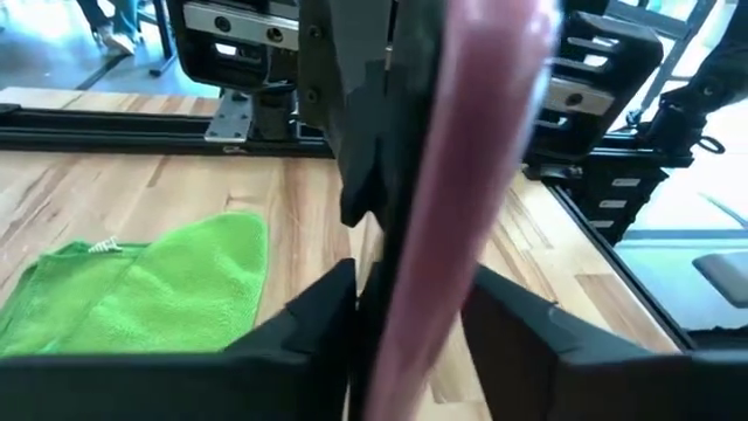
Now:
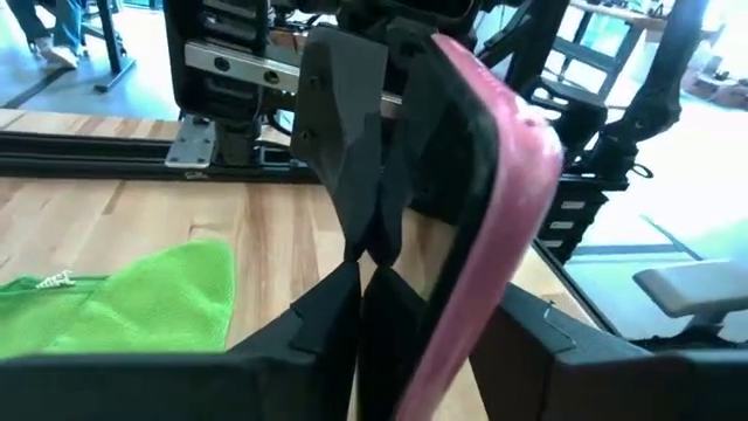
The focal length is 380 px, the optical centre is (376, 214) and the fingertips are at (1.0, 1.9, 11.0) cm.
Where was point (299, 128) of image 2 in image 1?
[304, 87]
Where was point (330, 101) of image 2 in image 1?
[331, 52]
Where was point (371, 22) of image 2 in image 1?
out of view
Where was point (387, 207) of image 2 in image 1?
[385, 160]
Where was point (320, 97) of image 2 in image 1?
[322, 50]
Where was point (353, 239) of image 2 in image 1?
[353, 193]
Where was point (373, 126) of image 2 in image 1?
[375, 77]
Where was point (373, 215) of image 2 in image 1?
[372, 169]
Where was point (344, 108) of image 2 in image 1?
[343, 58]
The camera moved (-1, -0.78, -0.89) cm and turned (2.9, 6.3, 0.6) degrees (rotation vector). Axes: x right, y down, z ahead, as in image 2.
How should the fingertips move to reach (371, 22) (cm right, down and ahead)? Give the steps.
In image 1: out of view, so can't triangulate
Depth ≈ 15.9 cm
Right of the camera = (x - centre x) * depth / focal length = (371 - 376) * 15.9 / 380 = -0.2 cm
Down from the camera = (y - centre y) * depth / focal length = (22 - 214) * 15.9 / 380 = -8.0 cm
Offset = (right, down, depth) - fingertips = (-0.2, -8.0, 15.9) - (1.0, 1.9, 11.0) = (-1.2, -9.9, 4.9) cm
Would the fingertips close on that exact spot? no
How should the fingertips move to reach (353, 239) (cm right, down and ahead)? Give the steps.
In image 1: (353, 193)
Lens distortion: small
Corrected for the turn = (353, 193) rotated by (-2.9, -6.3, -0.6) degrees = (311, 213)
Disparity in x = 311 - 353 = -42 px
Pixels from centre = 311 - 376 = -65 px
Depth = (focal length * move right - pixels from centre * move ahead) / disparity = (380 * (-1) - (-65) * (-0.89)) / (-42) = (-380 - 57.85) / (-42) = -437.85 / (-42) = 10.4 cm
Right of the camera = (x - centre x) * depth / focal length = (353 - 376) * 10.4 / 380 = -0.6 cm
Down from the camera = (y - centre y) * depth / focal length = (239 - 214) * 10.4 / 380 = 0.7 cm
Offset = (right, down, depth) - fingertips = (-0.6, 0.7, 10.4) - (1.0, 1.9, 11.0) = (-1.6, -1.2, -0.6) cm
Would the fingertips close on that exact spot? maybe
